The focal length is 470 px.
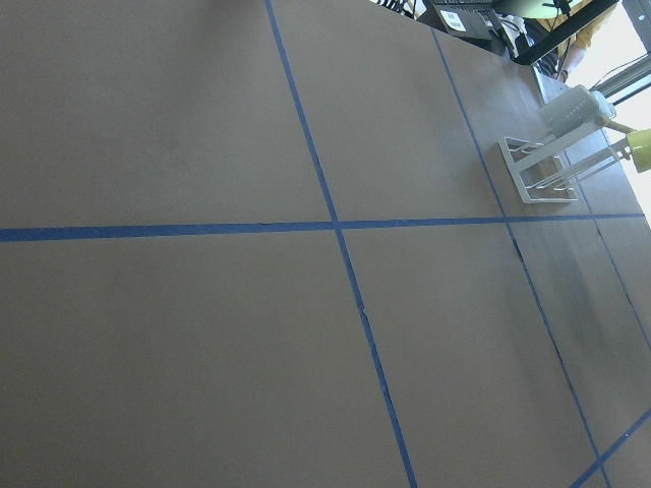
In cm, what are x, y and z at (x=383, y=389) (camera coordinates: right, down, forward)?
(6.1, 15.0, 49.6)

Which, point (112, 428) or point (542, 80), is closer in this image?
point (112, 428)

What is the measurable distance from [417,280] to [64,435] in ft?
1.358

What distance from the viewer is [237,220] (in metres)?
0.459

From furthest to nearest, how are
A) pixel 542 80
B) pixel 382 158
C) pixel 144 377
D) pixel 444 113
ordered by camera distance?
pixel 542 80 > pixel 444 113 > pixel 382 158 > pixel 144 377

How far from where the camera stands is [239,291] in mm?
431

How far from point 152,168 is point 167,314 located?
0.134 meters

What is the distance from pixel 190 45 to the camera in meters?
0.503

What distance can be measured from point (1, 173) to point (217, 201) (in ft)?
0.563

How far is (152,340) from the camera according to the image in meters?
0.367

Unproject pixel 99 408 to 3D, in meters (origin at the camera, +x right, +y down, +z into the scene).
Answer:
(-0.158, 0.112, 0.328)

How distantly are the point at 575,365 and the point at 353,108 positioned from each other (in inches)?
21.38

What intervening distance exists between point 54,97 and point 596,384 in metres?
0.863

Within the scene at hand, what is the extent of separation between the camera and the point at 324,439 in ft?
1.411

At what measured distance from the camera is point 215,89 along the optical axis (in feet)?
1.649

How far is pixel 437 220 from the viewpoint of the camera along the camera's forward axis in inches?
26.50

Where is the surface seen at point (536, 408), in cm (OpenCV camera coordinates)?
(29.2, 22.4, 65.5)

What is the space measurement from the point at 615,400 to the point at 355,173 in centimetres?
62.3

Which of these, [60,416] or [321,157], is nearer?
[60,416]

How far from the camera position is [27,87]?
379 millimetres

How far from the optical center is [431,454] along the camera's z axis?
0.503 m

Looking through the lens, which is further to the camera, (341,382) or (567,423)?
(567,423)

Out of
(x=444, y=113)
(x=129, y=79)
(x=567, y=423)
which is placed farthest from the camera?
(x=444, y=113)
